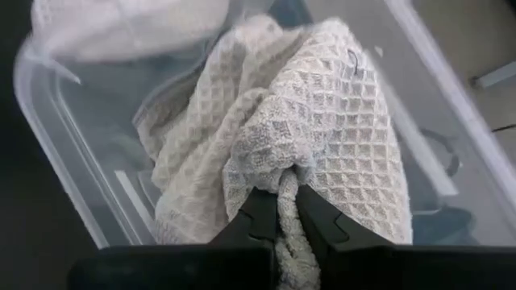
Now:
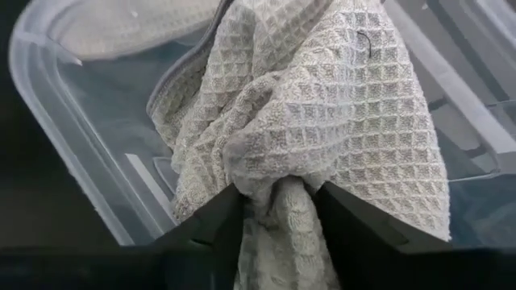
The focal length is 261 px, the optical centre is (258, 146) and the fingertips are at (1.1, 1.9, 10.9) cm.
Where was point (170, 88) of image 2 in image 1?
[158, 104]
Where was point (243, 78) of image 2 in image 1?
[229, 102]
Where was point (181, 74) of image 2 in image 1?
[172, 95]
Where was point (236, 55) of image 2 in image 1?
[224, 81]
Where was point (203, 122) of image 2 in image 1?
[188, 141]
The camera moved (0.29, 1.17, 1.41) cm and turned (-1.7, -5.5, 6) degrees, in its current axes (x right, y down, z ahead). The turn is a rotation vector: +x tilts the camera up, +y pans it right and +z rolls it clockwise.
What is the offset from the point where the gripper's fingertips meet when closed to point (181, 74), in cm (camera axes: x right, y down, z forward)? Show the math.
Same point in image 1: (172, 95)
Lens distortion: small
Without the rotation = (172, 95) rotated by (1.7, 5.5, -6) degrees = (193, 96)
Disparity in y = 96 - 74 = 22 px
Pixels from centre = 96 - 146 = -50 px
Depth = (focal length * move down - pixels from centre * move ahead) / disparity = (261 * 1.17 - (-50) * 1.41) / 22 = (305.37 - (-70.5)) / 22 = 375.87 / 22 = 17.1 cm
Right of the camera = (x - centre x) * depth / focal length = (181 - 258) * 17.1 / 261 = -5.0 cm
Down from the camera = (y - centre y) * depth / focal length = (74 - 146) * 17.1 / 261 = -4.7 cm
From the fingertips = (right, down, depth) - fingertips = (-5.0, -4.7, 17.1) - (1.1, 1.9, 10.9) = (-6.1, -6.6, 6.2) cm
If I closed now, would that point be between the fingertips? no
